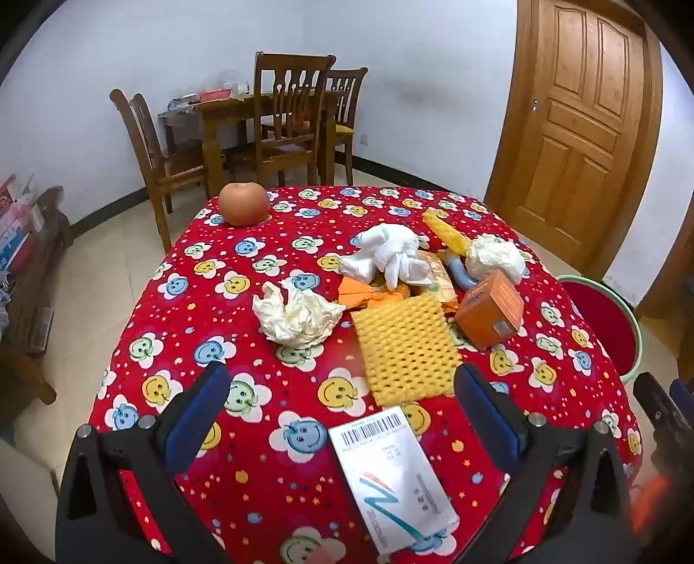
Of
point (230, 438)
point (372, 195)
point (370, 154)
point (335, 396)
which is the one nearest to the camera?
point (230, 438)

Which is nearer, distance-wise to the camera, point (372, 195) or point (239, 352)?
point (239, 352)

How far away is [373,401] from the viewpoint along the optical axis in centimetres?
18.0

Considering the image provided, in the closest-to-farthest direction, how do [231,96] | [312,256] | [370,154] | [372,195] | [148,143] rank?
1. [312,256]
2. [372,195]
3. [231,96]
4. [148,143]
5. [370,154]

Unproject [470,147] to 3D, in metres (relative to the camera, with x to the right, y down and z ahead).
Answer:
(0.829, -0.918, 1.438)

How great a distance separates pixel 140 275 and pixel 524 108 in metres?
2.420

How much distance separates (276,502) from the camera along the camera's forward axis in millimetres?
121

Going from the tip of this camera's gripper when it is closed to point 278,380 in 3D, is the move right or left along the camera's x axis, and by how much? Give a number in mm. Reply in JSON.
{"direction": "left", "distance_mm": 50}

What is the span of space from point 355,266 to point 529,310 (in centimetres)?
21.1

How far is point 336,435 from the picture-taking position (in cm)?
14.3

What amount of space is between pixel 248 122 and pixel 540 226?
257.3cm

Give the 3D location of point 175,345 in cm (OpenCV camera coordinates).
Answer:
(-15.0, 5.3, 20.0)

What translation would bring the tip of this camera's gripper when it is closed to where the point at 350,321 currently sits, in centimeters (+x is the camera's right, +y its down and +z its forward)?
(0.6, -0.4, 10.6)

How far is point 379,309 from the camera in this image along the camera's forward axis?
8.15 inches

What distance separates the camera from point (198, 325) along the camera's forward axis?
0.723 feet

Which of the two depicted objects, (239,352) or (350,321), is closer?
(239,352)

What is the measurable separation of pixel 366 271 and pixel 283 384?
0.436 feet

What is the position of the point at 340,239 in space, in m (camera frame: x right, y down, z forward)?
(-0.005, -0.061, 0.338)

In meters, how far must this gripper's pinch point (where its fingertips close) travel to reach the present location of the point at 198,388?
0.073

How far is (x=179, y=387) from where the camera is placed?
0.559ft

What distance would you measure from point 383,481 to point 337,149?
2530 mm

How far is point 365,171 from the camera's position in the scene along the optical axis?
2170mm

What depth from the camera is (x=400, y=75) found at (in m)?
1.471

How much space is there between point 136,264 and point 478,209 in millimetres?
1598

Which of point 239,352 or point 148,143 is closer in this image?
point 239,352

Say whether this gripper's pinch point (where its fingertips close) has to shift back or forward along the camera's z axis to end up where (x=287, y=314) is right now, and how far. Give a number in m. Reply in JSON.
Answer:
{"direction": "forward", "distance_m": 0.061}

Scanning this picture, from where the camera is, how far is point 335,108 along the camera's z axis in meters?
1.257
